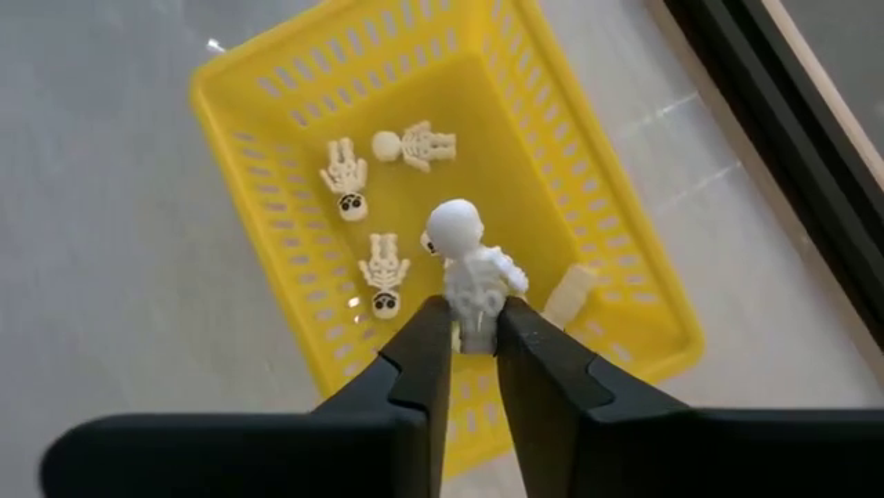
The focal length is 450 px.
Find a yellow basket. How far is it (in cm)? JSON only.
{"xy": [413, 208], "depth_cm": 19.2}
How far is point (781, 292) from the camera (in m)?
0.187
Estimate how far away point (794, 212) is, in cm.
18.7
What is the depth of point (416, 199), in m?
0.192
